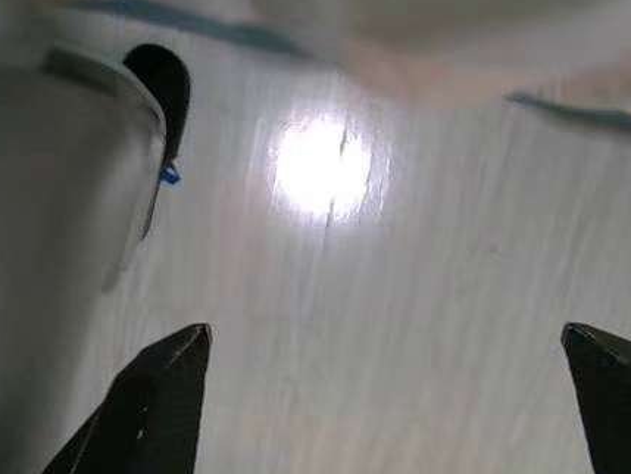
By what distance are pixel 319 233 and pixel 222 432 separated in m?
0.24

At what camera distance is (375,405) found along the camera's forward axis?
0.65m

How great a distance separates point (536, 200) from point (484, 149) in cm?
7.9

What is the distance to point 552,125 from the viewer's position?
0.59 metres

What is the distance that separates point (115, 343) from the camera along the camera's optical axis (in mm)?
593

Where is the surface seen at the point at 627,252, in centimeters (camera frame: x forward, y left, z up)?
(63.2, -33.8, -1.7)

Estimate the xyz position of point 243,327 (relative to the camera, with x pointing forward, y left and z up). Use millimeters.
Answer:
(607, 73, -92)

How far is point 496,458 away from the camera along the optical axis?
0.69 meters

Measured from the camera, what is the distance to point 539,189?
0.60 meters

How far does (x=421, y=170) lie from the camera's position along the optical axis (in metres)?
0.59

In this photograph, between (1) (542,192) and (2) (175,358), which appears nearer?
(2) (175,358)

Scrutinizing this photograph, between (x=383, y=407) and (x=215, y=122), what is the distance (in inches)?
13.76

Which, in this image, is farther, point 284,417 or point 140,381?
point 284,417

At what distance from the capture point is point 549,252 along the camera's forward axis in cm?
62.2

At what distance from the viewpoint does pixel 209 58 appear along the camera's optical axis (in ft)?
1.80

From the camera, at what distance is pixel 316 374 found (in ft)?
2.07

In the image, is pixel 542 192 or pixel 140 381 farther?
pixel 542 192

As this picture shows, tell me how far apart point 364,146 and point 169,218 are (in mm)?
197

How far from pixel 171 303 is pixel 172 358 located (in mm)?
514

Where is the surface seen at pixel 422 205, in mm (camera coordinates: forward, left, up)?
(597, -108, 31)

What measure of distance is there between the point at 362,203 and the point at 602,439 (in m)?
0.50
